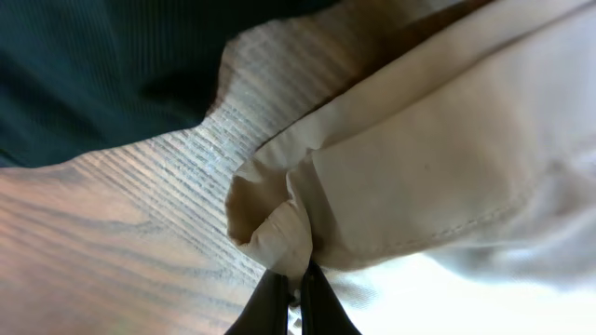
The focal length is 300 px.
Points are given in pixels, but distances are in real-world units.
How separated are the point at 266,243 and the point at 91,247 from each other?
75 mm

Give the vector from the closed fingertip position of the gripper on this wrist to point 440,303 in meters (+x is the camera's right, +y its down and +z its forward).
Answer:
(0.049, 0.012, 0.007)

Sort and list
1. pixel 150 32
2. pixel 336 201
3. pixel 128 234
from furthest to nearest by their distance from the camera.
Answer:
1. pixel 128 234
2. pixel 336 201
3. pixel 150 32

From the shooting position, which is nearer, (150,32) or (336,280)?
(150,32)

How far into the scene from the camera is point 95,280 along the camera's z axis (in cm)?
12.4

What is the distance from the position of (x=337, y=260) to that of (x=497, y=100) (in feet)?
0.202

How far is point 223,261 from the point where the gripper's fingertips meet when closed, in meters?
0.030

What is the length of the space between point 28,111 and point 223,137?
0.052m

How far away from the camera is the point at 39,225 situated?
11.5 cm

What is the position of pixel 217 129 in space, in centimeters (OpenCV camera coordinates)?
(-2.4, -1.1, 8.7)

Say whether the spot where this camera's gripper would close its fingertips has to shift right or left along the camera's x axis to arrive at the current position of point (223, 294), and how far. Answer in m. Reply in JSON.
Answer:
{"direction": "left", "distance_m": 0.028}

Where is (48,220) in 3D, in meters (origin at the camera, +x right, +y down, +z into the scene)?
(-0.094, 0.019, 0.113)

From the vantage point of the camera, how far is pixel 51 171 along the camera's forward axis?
102 mm

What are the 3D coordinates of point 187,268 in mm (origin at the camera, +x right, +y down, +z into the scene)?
(-42, 38, 113)

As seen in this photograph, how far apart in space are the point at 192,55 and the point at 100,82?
0.025 metres

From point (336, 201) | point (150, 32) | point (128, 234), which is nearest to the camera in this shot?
point (150, 32)

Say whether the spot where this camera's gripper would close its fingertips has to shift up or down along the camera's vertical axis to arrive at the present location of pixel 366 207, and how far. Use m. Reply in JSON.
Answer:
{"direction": "up", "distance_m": 0.022}

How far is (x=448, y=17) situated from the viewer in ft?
0.218

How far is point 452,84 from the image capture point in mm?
71

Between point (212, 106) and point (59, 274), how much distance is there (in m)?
0.107

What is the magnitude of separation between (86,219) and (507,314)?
152mm

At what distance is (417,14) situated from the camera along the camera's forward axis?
0.222 feet

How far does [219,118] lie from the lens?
0.085 meters

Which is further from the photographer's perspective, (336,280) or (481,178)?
(336,280)

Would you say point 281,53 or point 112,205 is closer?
point 281,53

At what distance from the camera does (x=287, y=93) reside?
3.13 inches

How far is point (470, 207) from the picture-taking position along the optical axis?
8.3 cm
